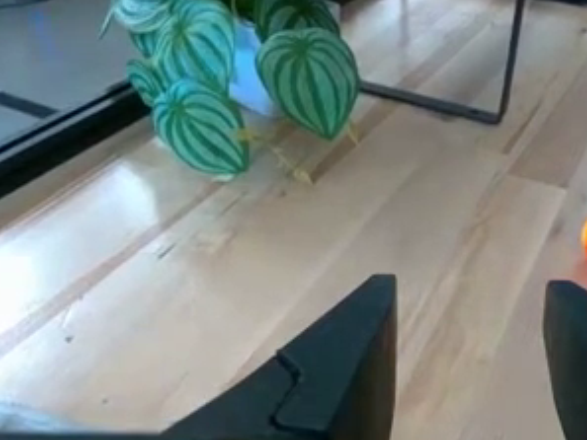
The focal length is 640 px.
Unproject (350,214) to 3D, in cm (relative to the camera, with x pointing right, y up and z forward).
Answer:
(3.3, 0.3, 35.5)

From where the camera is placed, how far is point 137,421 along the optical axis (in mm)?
255

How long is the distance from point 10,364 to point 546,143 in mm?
325

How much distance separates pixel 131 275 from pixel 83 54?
107.23 inches

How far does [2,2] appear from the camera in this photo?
335.1 centimetres

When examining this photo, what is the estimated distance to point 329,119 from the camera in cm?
34.8

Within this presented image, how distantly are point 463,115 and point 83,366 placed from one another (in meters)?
0.29

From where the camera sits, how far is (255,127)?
0.43 meters

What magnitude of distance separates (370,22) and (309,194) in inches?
11.68

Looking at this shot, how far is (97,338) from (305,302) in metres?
0.09

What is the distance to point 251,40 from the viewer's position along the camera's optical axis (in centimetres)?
37.7

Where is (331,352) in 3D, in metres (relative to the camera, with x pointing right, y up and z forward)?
(0.005, -0.016, 0.078)

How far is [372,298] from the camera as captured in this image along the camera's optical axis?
0.10m

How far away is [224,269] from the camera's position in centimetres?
32.2

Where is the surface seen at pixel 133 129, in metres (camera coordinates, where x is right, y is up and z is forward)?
(-0.101, 0.060, 0.443)

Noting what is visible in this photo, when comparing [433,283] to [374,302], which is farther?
[433,283]

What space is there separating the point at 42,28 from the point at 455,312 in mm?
3155

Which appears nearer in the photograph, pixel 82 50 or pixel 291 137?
pixel 291 137

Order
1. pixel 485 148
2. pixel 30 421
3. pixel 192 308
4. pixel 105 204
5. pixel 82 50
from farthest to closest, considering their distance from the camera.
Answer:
pixel 82 50, pixel 485 148, pixel 105 204, pixel 192 308, pixel 30 421

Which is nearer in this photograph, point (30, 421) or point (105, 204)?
point (30, 421)

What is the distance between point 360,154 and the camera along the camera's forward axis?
40.5 cm

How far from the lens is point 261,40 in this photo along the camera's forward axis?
0.37 meters

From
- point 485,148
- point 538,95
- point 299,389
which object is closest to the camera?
point 299,389
